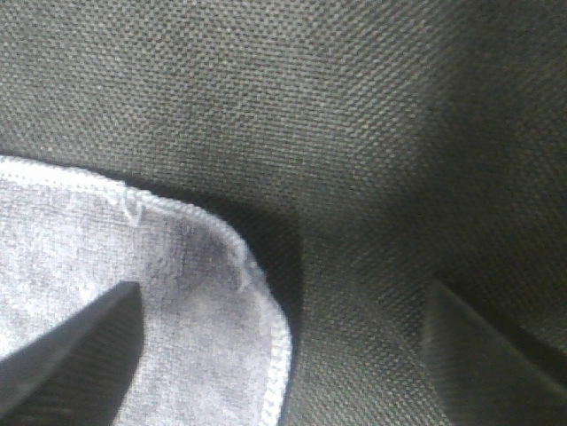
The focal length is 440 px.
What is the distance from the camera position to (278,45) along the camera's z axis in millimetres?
113

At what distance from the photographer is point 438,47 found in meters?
0.108

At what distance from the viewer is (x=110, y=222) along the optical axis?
129mm

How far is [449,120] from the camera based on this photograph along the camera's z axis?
0.112m

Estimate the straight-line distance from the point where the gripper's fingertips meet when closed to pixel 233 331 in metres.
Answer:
0.020

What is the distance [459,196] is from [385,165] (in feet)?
0.067

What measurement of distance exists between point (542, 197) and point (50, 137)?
0.435 feet

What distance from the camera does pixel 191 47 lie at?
11.6cm

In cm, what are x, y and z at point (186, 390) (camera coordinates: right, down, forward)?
(-3.0, 6.0, 13.8)

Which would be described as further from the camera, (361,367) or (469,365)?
(361,367)

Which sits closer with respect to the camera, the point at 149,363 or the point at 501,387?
the point at 501,387

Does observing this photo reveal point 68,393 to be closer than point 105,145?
Yes

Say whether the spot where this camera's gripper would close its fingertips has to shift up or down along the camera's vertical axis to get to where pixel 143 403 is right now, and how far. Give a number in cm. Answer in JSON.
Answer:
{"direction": "down", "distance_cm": 3.3}

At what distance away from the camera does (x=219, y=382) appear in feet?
0.446

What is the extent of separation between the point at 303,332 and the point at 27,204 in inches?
3.50

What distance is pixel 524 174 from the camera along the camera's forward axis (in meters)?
0.112

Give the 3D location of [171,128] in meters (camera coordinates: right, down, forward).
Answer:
(-0.031, -0.019, 0.122)

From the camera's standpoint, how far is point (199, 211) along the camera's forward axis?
124mm

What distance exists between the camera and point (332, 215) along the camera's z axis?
0.396 feet

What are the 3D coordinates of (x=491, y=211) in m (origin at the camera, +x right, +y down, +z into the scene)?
(0.054, 0.004, 0.115)

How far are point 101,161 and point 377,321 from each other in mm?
90

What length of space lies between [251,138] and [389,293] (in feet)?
0.188

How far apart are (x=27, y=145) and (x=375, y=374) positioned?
0.119 m

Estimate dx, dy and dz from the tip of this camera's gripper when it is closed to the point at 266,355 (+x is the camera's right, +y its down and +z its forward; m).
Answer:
(-0.005, 0.015, 0.011)

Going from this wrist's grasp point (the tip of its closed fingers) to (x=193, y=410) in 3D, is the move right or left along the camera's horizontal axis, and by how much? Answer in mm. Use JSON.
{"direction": "left", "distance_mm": 28}
